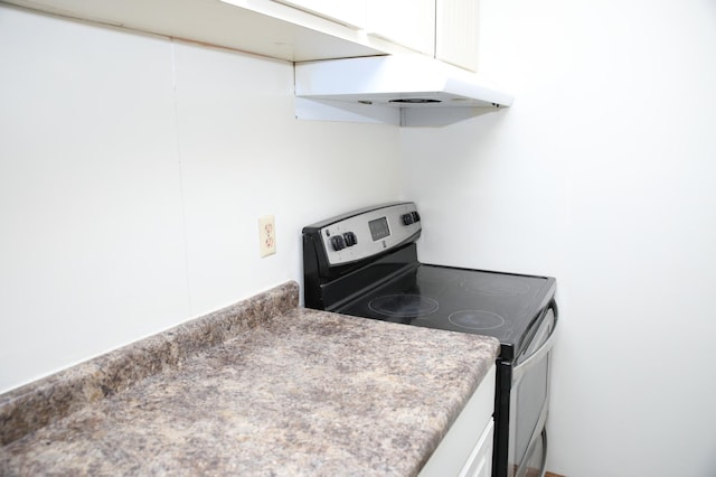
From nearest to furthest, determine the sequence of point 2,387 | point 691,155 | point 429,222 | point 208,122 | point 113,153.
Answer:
point 2,387 < point 113,153 < point 208,122 < point 691,155 < point 429,222

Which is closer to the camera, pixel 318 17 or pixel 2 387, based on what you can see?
pixel 2 387

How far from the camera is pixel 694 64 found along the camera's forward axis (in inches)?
57.3

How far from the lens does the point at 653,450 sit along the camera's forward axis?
168cm

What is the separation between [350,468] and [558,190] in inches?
51.6

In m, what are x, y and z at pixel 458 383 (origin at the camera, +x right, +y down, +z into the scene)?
(0.19, 0.27, 0.93)

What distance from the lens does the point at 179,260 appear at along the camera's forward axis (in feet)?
3.44

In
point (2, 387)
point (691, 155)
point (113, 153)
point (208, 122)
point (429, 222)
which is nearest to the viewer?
point (2, 387)

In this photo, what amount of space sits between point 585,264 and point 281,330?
3.55ft

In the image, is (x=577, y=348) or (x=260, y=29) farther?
(x=577, y=348)

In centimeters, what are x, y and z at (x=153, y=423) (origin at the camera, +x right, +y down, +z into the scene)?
(-34, 30, 81)

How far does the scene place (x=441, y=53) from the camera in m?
1.39

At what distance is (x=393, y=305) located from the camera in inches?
57.6

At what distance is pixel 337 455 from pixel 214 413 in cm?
25

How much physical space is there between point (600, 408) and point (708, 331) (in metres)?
0.43

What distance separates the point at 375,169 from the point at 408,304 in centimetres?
55

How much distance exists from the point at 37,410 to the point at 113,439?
0.44ft

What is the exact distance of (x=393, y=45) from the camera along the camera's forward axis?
1173mm

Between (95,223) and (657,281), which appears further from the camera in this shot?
(657,281)

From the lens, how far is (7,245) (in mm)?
756

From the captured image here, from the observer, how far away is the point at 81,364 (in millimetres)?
860

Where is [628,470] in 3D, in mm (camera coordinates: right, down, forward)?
(946, 813, 1723)

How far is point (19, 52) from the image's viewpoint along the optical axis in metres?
0.75
